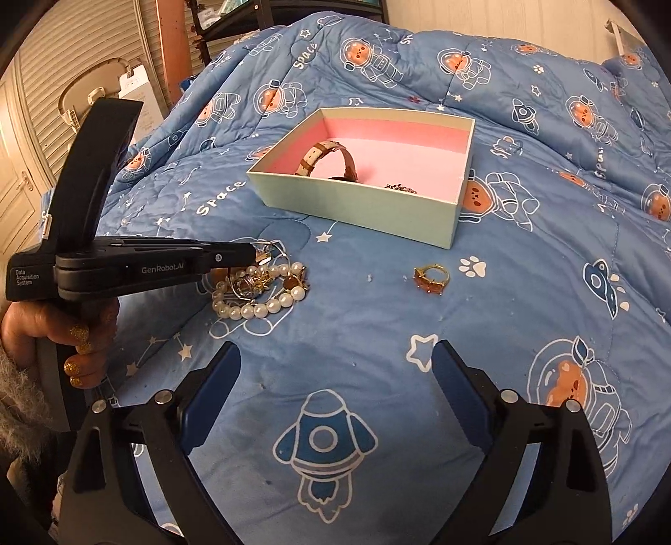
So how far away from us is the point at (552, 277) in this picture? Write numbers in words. Six inches
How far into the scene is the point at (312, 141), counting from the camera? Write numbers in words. Twelve inches
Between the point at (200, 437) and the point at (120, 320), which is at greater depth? The point at (120, 320)
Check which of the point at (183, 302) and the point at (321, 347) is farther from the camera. The point at (183, 302)
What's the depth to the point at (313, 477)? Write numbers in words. Four inches
